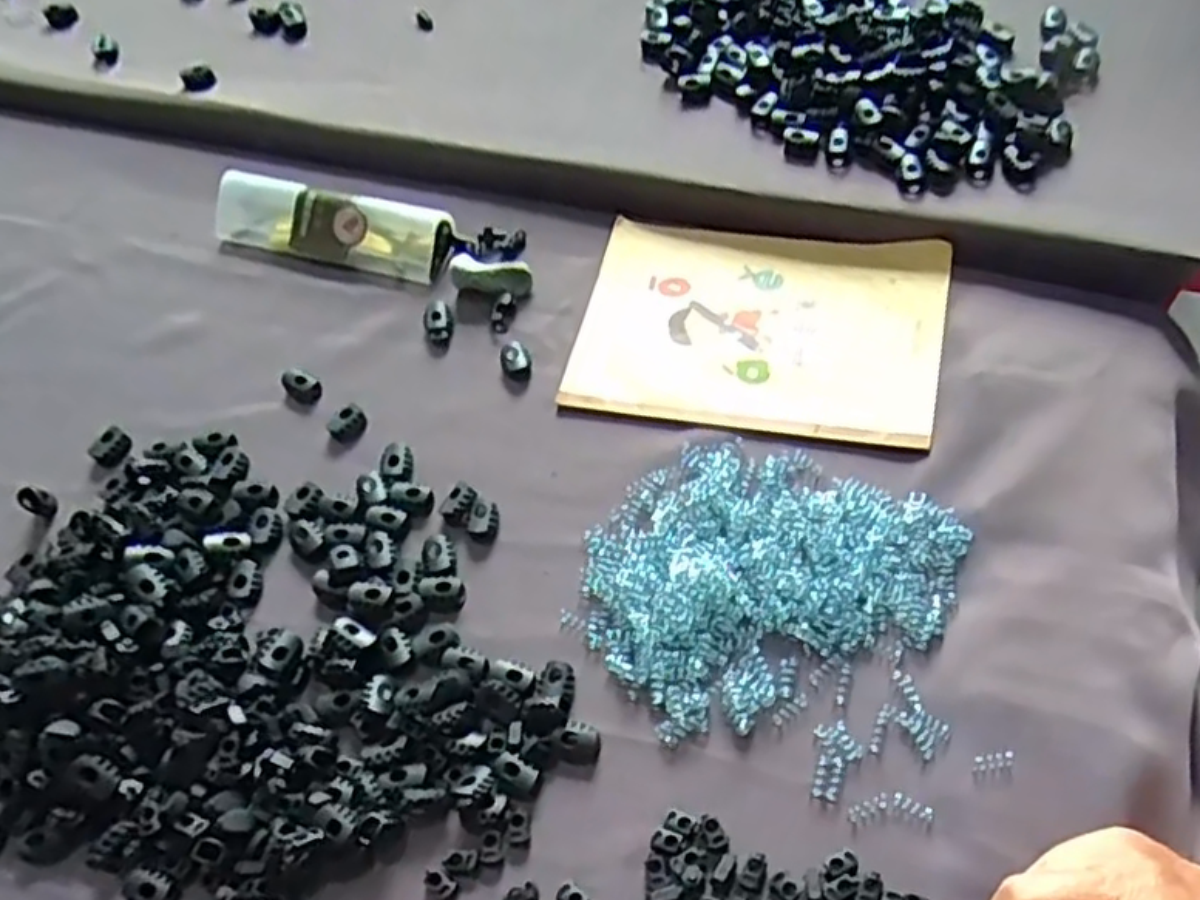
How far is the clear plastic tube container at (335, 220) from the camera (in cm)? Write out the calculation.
Edges: (216, 203), (448, 249)
True span ≈ 14.8 cm
Apparent span = √((448 - 216)² + (249 - 203)²) = 237 px
Focal length ≈ 920 px
Depth = focal length · true span / apparent span = 920 · 14.8 / 237 = 57.5 cm
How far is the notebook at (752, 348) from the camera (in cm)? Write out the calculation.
Edges: (585, 309), (943, 351)
True span ≈ 20.9 cm
Apparent span = √((943 - 585)² + (351 - 309)²) = 360 px
Depth = focal length · true span / apparent span = 920 · 20.9 / 360 = 53.4 cm
